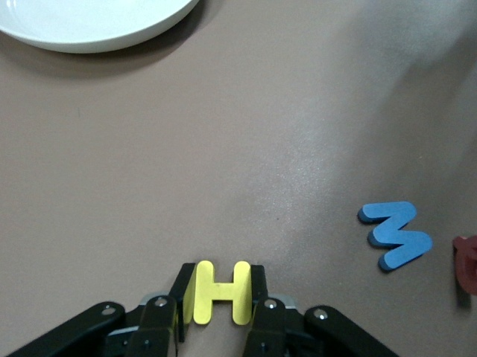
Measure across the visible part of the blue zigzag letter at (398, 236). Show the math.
Physical size: about 3.5 cm
Opposite edges: (384, 203), (409, 261)
Size in pixels = sqrt((409 - 384)^2 + (261 - 203)^2) = 63 px
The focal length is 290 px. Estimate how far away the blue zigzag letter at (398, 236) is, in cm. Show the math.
Depth = focal length * physical size / size in pixels = 290 * 3.5 / 63 = 16.1 cm
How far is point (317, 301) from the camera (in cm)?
15.6
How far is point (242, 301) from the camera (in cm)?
14.9
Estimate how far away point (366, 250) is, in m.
0.168
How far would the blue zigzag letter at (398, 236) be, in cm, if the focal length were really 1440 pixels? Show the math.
Depth = focal length * physical size / size in pixels = 1440 * 3.5 / 63 = 80.0 cm
